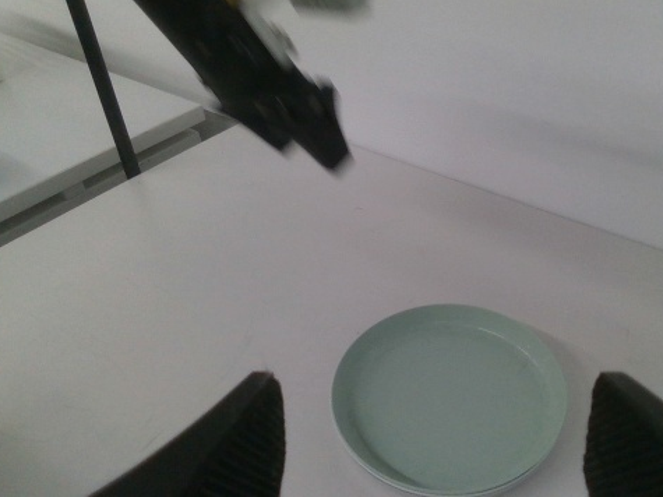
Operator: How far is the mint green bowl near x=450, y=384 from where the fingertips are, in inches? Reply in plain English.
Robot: Straight-line range from the fingertips to the mint green bowl: 16.5 in.
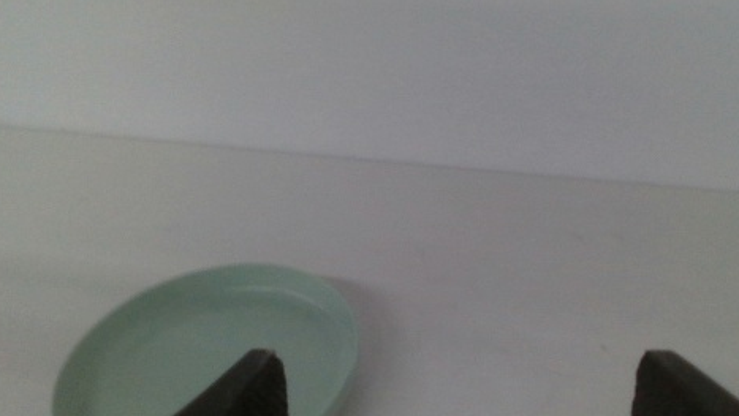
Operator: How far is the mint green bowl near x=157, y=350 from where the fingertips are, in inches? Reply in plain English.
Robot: Straight-line range from the fingertips to the mint green bowl: 16.9 in.
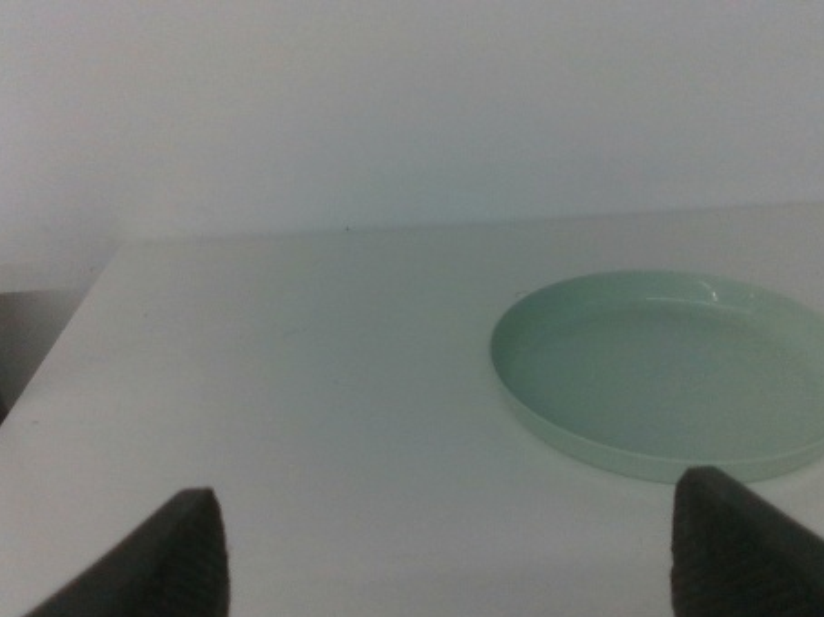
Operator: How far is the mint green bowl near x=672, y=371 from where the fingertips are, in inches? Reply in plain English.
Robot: Straight-line range from the fingertips to the mint green bowl: 13.4 in.
